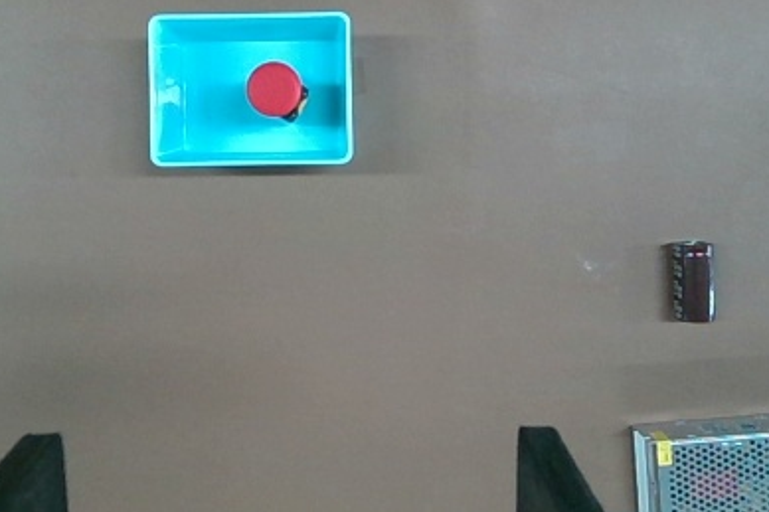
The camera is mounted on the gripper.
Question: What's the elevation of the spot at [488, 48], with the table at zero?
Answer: It's 0 millimetres up.

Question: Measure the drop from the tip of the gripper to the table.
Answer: The drop is 455 millimetres.

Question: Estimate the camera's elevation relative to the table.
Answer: The camera is at 617 millimetres.

